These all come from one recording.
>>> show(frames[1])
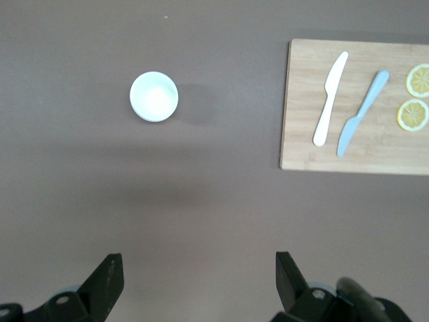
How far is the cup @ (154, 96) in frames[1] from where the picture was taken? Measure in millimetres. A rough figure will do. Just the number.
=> 436
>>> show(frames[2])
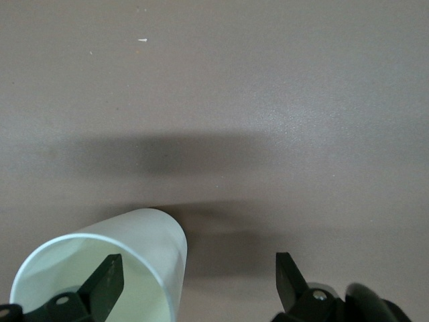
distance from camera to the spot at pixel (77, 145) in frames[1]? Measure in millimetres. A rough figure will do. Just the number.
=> 501
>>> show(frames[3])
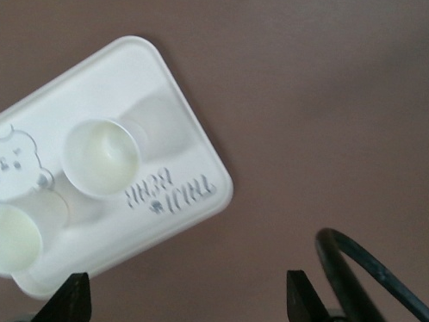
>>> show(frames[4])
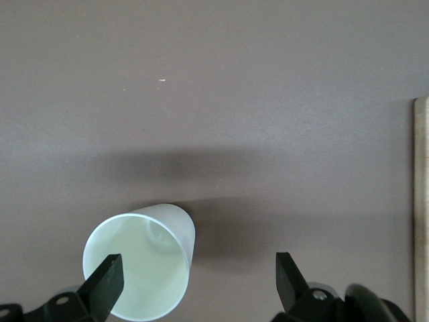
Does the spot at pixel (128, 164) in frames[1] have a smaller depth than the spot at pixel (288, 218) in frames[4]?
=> no
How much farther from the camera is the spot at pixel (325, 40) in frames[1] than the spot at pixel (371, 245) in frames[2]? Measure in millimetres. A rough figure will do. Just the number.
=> 292
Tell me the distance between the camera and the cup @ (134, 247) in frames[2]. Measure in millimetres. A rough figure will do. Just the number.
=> 113
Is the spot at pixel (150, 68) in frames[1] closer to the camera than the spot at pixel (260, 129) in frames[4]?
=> no
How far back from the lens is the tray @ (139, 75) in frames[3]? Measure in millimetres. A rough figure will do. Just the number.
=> 366
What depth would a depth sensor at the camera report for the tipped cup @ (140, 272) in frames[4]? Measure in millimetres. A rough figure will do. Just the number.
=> 214
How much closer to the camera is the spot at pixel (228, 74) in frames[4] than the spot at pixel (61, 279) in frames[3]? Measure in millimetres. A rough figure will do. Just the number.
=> 185
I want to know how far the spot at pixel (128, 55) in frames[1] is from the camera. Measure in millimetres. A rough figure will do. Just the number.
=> 475
